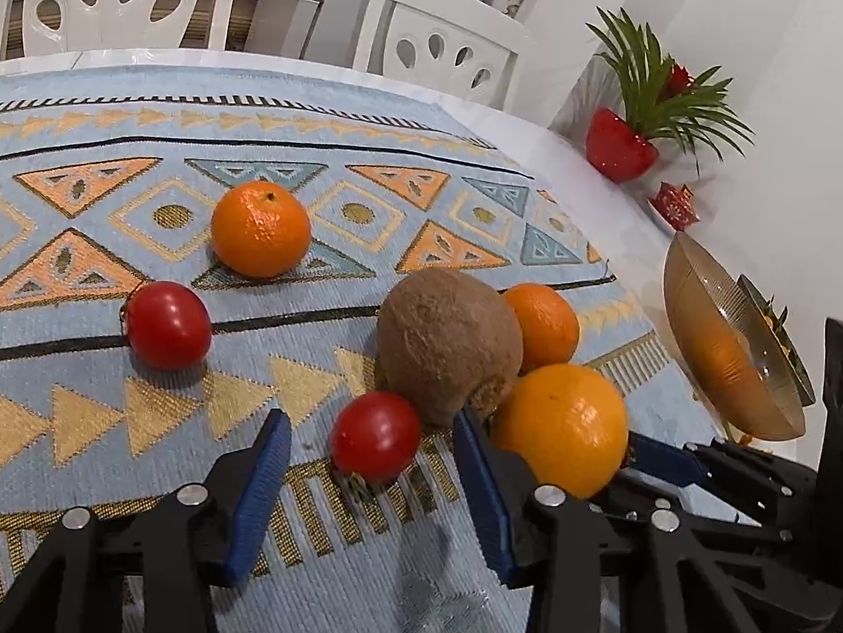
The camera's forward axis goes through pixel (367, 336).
- Locate the mandarin in 3D relative to the camera. Output x, y, z in cm, where the axes are x right, y down, z forward.
= (7.7, 0.3, 16.8)
- Find the brown kiwi in the camera frame (x right, y down, z forward) and report its coordinates in cm.
= (2.5, 0.8, 12.4)
